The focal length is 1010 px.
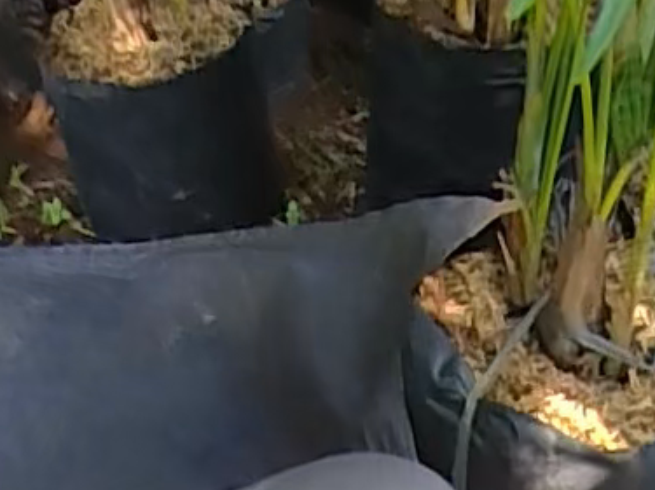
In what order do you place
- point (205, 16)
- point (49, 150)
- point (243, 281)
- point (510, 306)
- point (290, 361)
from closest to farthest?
point (510, 306) → point (290, 361) → point (243, 281) → point (205, 16) → point (49, 150)

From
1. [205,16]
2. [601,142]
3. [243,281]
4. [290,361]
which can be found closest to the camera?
[601,142]

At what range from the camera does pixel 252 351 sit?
2.418ft

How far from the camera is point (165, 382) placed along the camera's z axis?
752 mm

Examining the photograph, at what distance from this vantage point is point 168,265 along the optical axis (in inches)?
33.82

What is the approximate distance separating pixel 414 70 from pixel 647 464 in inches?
15.21

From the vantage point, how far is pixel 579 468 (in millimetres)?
506

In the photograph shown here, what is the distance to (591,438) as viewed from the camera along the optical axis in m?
0.51

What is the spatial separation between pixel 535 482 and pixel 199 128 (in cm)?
45.7

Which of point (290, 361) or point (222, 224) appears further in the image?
point (222, 224)

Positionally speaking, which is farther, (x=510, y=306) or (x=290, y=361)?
(x=290, y=361)

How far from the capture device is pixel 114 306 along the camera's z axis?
84.8 centimetres

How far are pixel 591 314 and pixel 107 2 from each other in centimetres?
52.6

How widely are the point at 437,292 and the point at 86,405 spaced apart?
0.31 metres

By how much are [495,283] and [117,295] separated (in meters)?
0.39

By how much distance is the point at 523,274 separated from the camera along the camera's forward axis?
0.57 metres

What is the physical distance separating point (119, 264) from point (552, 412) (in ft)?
1.64

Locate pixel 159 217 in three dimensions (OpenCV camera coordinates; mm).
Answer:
(-151, -25, 904)

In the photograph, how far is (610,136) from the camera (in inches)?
18.21

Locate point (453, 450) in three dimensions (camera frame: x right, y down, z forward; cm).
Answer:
(6.7, 11.1, 55.0)

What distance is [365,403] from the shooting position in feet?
2.00

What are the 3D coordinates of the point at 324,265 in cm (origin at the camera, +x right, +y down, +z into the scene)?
(-0.3, 1.5, 73.1)

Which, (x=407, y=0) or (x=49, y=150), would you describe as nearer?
(x=407, y=0)
